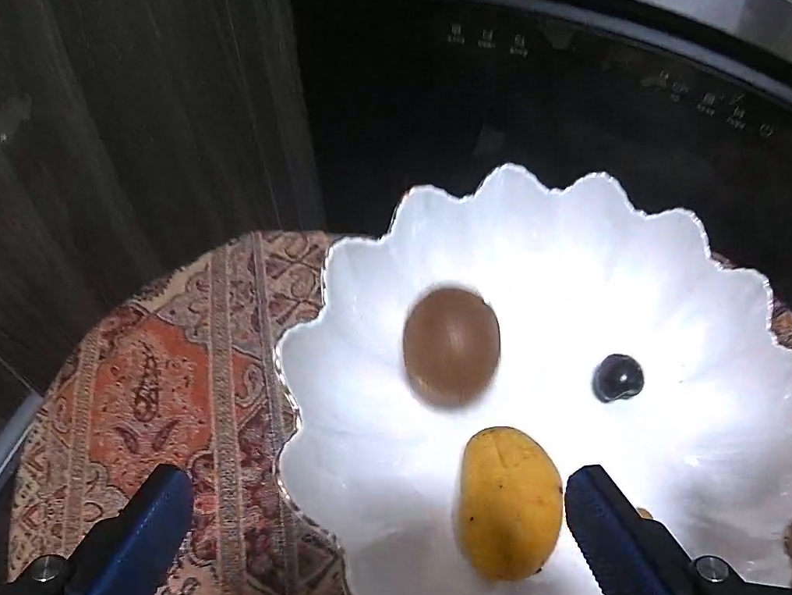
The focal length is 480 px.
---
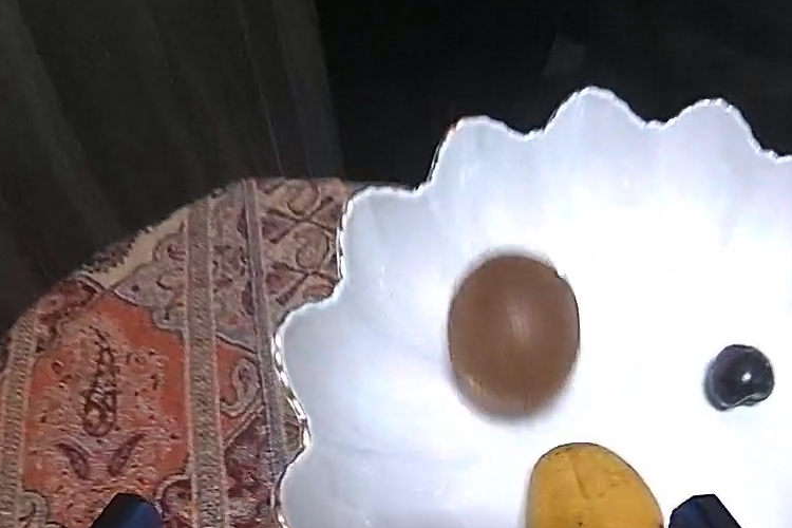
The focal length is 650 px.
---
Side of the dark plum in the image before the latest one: right.
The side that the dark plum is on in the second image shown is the right.
